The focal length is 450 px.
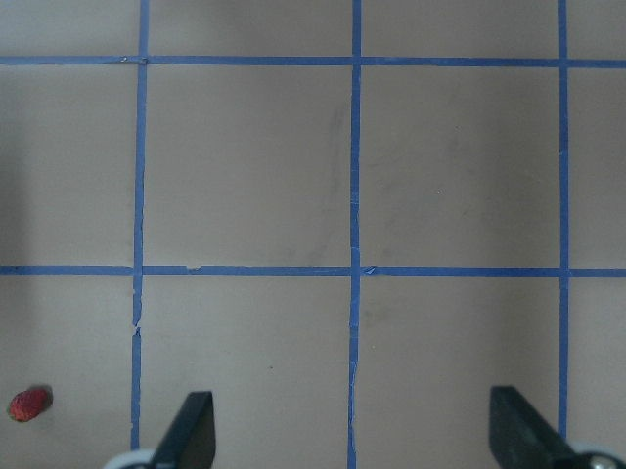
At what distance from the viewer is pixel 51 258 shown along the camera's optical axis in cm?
50.7

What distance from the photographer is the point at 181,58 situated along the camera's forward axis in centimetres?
51.1

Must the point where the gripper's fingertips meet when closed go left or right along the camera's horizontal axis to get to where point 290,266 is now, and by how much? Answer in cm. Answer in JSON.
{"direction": "left", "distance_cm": 3.8}

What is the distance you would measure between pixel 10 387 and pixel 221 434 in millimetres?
242

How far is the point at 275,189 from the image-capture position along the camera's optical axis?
51.0cm

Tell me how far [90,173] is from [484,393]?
1.661 ft

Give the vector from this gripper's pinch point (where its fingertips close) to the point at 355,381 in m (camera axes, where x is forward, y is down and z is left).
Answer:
(0.348, 0.105, -0.034)

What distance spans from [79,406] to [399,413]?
357 millimetres

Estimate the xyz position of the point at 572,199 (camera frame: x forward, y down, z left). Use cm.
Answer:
(51.1, -4.1, -29.1)

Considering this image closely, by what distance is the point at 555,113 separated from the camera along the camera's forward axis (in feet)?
1.680

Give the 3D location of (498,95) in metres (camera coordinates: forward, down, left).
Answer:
(0.512, -0.159, -0.208)

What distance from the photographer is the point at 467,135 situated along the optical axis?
20.13 inches

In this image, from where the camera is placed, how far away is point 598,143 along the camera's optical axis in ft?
1.679

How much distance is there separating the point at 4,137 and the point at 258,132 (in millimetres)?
286

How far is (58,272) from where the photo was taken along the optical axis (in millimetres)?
506

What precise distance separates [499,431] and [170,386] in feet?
1.446

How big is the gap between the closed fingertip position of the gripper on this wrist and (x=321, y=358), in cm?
35.6

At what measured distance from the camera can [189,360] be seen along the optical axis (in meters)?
0.507

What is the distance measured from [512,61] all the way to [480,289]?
261 millimetres

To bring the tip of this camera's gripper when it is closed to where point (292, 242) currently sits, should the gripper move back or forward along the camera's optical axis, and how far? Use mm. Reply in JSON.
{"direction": "forward", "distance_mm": 349}

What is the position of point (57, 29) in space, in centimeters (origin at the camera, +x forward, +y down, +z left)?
(51.1, -23.4, 29.1)

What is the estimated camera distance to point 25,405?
0.475 metres
